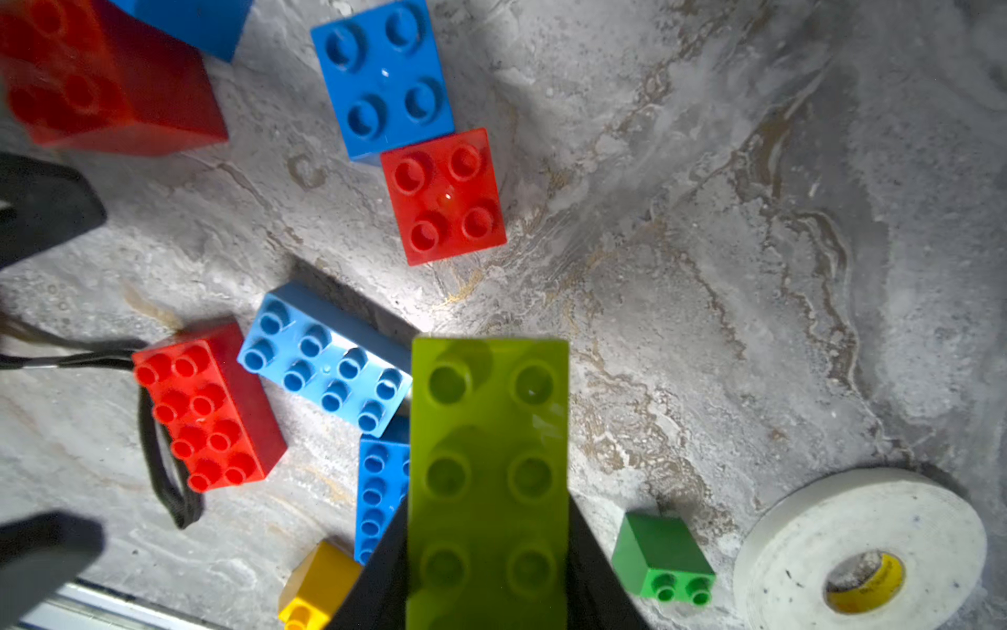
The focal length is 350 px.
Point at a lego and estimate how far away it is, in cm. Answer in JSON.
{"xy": [375, 49], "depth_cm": 9.4}
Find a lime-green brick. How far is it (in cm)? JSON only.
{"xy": [491, 388], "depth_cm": 6.9}
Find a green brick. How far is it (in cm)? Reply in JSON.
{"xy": [659, 560], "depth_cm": 16.3}
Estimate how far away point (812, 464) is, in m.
0.177
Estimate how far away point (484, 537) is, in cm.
6.9
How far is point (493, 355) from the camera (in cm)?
6.9
